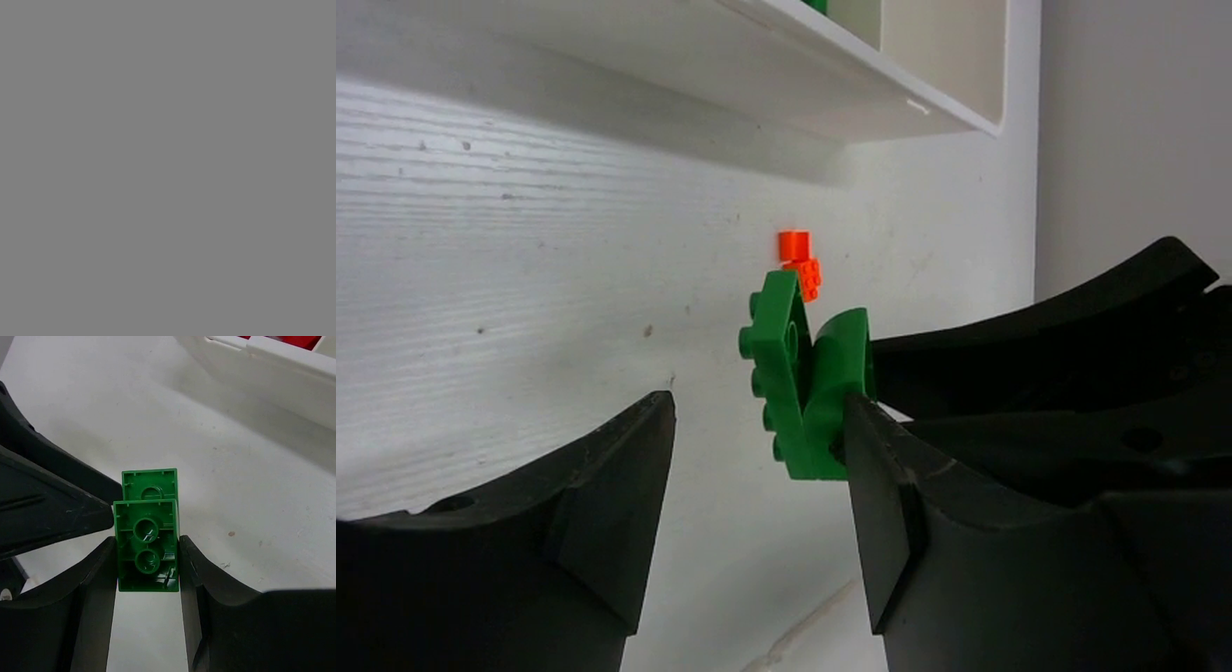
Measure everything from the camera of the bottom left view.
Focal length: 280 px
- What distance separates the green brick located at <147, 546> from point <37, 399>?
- Looks like 38.6 centimeters.
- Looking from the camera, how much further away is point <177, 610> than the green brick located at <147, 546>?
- I'd say 10.8 centimeters.
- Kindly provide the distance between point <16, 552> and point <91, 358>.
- Around 32.3 centimeters, point to point.
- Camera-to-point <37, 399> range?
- I'd say 42.1 centimeters.
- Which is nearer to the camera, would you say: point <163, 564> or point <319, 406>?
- Closer: point <163, 564>
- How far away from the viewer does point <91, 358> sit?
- 36.6 centimeters from the camera.
